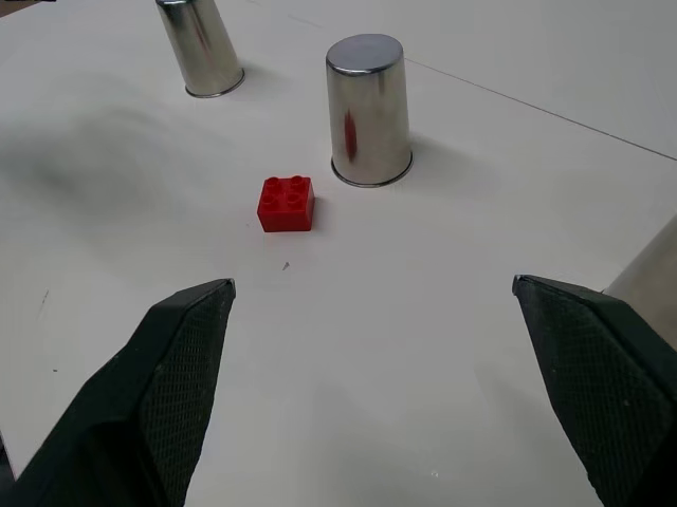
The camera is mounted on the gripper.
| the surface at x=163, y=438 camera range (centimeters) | 6 |
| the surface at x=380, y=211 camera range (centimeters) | 27 |
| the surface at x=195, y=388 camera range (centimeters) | 7 |
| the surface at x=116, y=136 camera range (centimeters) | 36 |
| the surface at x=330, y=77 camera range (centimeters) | 24 |
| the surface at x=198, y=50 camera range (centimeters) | 35 |
